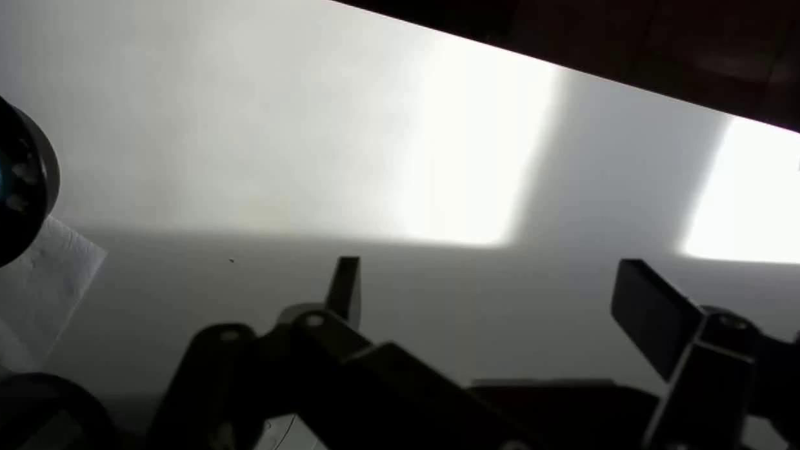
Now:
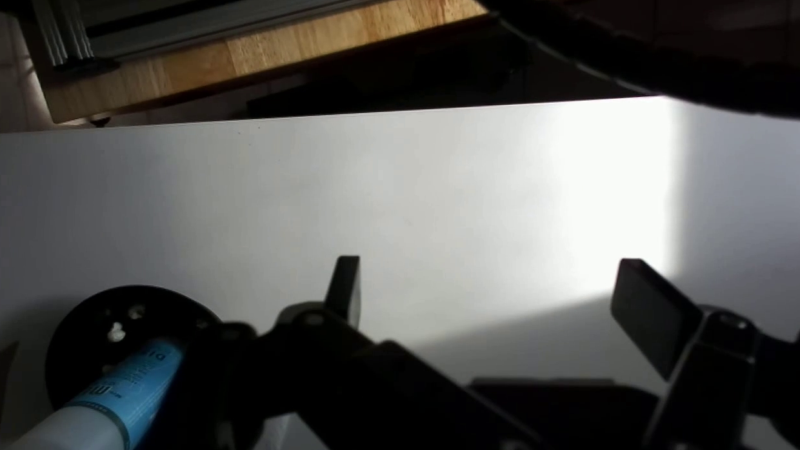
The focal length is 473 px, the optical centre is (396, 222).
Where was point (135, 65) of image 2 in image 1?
out of view
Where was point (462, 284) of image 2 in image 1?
[303, 190]
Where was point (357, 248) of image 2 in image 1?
[207, 121]
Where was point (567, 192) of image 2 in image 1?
[429, 128]
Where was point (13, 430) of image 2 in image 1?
out of view
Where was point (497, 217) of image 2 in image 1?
[355, 132]
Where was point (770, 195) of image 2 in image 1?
[622, 191]
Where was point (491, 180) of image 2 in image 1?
[358, 92]
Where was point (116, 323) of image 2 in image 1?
out of view
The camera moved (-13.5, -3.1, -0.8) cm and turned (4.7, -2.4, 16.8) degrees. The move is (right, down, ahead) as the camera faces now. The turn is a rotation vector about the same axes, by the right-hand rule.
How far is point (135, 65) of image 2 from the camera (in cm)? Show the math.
Match in image 1: out of view, so can't triangulate
Estimated depth ≈ 43.8 cm
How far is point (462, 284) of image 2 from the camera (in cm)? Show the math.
Match in image 1: (303, 190)
Lens distortion: small
With the camera's turn undone = (303, 190) rotated by (-4.7, 2.4, -16.8) degrees = (324, 254)
Disparity in x = 324 - 462 = -138 px
Pixels from centre = 324 - 396 = -72 px
Depth = (focal length * move right - pixels from centre * move ahead) / disparity = (473 * (-13.5) - (-72) * (-0.8)) / (-138) = (-6385.5 - 57.6) / (-138) = -6443.1 / (-138) = 46.7 cm
